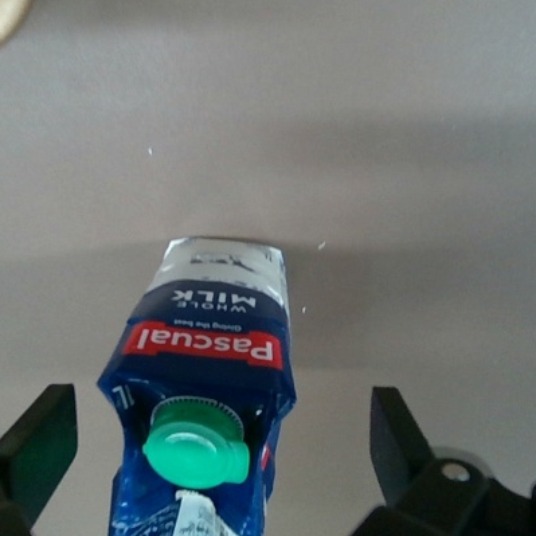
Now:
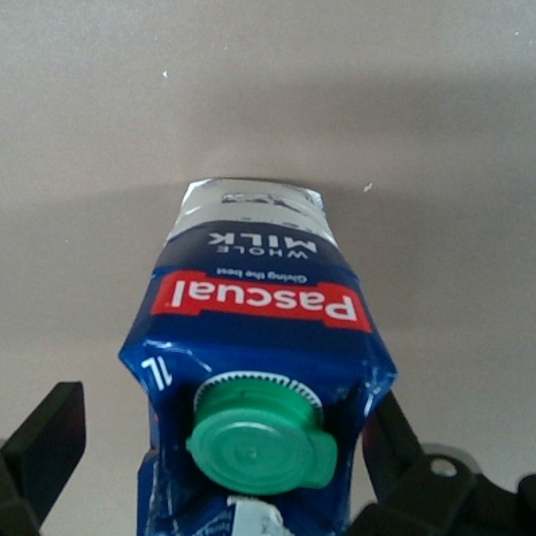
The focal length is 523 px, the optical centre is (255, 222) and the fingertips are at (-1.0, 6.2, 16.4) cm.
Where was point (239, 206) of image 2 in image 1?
[203, 266]
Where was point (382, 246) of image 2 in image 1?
[336, 294]
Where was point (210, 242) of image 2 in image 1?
[172, 298]
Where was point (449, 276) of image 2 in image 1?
[396, 319]
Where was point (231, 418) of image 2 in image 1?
[176, 430]
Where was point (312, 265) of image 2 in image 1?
[248, 317]
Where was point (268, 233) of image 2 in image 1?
[219, 290]
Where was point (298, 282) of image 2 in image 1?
[234, 331]
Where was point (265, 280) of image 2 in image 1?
[209, 328]
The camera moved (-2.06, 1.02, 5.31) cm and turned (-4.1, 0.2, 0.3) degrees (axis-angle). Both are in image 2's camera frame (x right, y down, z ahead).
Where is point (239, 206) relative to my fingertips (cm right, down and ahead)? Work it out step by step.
Same point in image 1: (203, 266)
Lens distortion: small
With the camera's turn undone = (203, 266) rotated by (4.1, -0.2, -0.3) degrees = (201, 229)
Disparity in x = 201 - 239 = -38 px
Pixels from centre = 201 - 255 = -54 px
Depth = (focal length * move right - pixels from centre * move ahead) / disparity = (523 * (-2.06) - (-54) * 5.31) / (-38) = (-1077.38 - (-286.74)) / (-38) = -790.64 / (-38) = 20.8 cm
Right of the camera = (x - centre x) * depth / focal length = (239 - 255) * 20.8 / 523 = -0.6 cm
Down from the camera = (y - centre y) * depth / focal length = (206 - 222) * 20.8 / 523 = -0.6 cm
From the fingertips = (right, down, depth) - fingertips = (-0.6, -0.6, 20.8) - (-1.0, 6.2, 16.4) = (0.4, -6.8, 4.4) cm
Between the fingers? no
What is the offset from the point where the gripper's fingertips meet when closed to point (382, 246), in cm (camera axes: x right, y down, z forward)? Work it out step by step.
Same point in image 1: (336, 294)
Lens distortion: small
With the camera's turn undone = (336, 294) rotated by (4.1, -0.2, -0.3) degrees = (334, 256)
Disparity in x = 334 - 382 = -48 px
Pixels from centre = 334 - 255 = 79 px
Depth = (focal length * move right - pixels from centre * move ahead) / disparity = (523 * (-2.06) - 79 * 5.31) / (-48) = (-1077.38 - 419.49) / (-48) = -1496.87 / (-48) = 31.2 cm
Right of the camera = (x - centre x) * depth / focal length = (382 - 255) * 31.2 / 523 = 7.6 cm
Down from the camera = (y - centre y) * depth / focal length = (246 - 222) * 31.2 / 523 = 1.4 cm
From the fingertips = (right, down, depth) - fingertips = (7.6, 1.4, 31.2) - (-1.0, 6.2, 16.4) = (8.6, -4.8, 14.8) cm
Between the fingers? no
